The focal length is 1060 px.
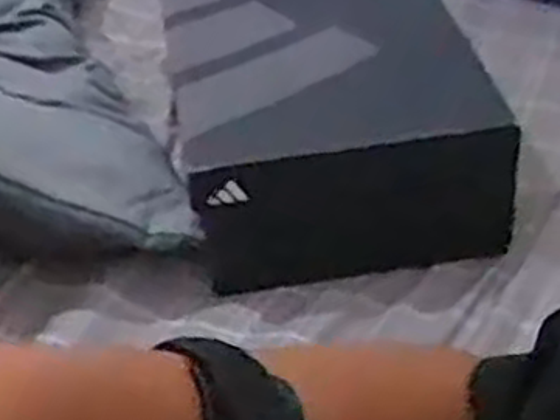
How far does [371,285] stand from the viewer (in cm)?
77.6

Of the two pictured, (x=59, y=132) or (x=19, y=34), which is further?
(x=19, y=34)

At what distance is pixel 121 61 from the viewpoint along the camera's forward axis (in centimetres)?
100.4

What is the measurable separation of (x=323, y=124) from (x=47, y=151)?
21.4 centimetres

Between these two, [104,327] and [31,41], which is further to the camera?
[31,41]

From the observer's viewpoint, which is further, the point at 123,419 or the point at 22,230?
the point at 22,230

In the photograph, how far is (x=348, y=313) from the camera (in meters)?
0.747

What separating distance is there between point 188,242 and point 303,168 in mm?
104

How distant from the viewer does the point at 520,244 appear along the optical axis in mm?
769

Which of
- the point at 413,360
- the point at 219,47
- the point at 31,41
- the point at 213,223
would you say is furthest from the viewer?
the point at 31,41

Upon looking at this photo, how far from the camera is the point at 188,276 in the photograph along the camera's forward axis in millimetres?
770

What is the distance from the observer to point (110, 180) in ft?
2.506

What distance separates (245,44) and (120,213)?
0.597 ft

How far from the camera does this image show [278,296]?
0.772 m

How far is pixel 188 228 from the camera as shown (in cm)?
74.0

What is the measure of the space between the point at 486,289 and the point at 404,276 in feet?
0.214

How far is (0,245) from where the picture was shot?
2.485ft

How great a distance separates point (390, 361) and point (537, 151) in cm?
53.5

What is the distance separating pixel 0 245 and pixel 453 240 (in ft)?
1.064

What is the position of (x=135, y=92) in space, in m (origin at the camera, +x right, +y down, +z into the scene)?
(-0.129, -0.105, 0.946)

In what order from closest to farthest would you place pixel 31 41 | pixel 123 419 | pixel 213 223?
1. pixel 123 419
2. pixel 213 223
3. pixel 31 41

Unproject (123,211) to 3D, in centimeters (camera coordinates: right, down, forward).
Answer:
(-11.0, 0.1, 74.2)

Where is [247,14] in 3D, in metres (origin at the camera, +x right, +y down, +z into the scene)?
(-0.026, -0.156, 0.846)
